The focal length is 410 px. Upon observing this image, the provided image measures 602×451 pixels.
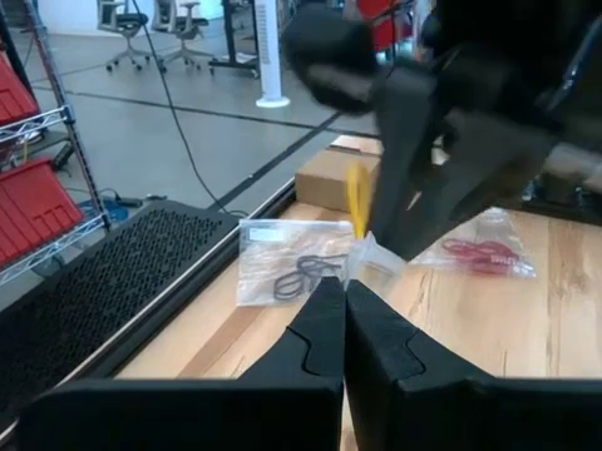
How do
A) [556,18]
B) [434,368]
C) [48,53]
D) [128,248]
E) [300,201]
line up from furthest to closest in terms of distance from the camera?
[48,53], [128,248], [300,201], [556,18], [434,368]

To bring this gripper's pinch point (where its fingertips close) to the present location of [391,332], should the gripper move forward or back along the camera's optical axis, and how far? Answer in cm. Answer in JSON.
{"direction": "back", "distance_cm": 3.6}

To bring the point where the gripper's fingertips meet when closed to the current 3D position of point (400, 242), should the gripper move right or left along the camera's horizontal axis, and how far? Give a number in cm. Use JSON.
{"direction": "right", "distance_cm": 3.0}

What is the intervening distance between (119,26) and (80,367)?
18.370ft

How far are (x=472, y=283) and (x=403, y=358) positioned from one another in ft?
1.47

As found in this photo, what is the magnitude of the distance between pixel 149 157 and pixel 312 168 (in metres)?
2.47

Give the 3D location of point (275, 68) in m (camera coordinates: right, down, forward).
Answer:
(-0.221, -1.347, 3.488)

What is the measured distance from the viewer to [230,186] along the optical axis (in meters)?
2.42

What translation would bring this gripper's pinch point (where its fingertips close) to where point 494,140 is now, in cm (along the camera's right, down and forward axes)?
(6.3, -5.3, 4.6)

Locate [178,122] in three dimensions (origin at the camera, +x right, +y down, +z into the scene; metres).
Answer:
(-1.024, -0.866, 3.411)

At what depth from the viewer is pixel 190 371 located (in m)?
0.38

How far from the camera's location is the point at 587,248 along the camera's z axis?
51.5cm

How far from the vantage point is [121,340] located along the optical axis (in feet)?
1.30

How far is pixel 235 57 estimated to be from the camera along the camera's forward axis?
14.945ft

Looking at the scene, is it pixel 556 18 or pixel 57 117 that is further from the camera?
pixel 57 117

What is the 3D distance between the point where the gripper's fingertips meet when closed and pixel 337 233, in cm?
45.6

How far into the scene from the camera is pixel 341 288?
9.8 centimetres

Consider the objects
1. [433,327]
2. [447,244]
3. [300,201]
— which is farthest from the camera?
[300,201]

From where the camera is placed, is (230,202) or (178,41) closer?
(230,202)

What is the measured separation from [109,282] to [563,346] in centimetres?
68.8

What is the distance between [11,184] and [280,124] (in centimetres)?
236.4

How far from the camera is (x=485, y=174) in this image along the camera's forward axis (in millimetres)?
158

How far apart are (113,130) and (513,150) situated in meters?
3.62

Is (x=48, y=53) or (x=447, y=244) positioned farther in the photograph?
(x=48, y=53)

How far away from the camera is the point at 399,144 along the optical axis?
6.62 inches

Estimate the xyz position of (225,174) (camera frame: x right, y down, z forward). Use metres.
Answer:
(-0.476, -0.318, 2.557)

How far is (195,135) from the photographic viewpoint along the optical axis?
3.14m
